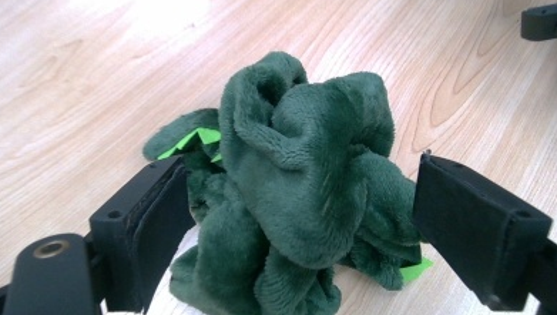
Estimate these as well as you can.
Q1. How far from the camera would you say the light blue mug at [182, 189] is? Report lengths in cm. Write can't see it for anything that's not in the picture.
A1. can't see it

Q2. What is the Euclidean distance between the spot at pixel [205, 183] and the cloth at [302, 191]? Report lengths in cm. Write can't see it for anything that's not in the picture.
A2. 7.4

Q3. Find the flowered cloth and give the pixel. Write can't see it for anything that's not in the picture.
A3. can't see it

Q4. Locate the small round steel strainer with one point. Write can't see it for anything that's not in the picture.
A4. can't see it

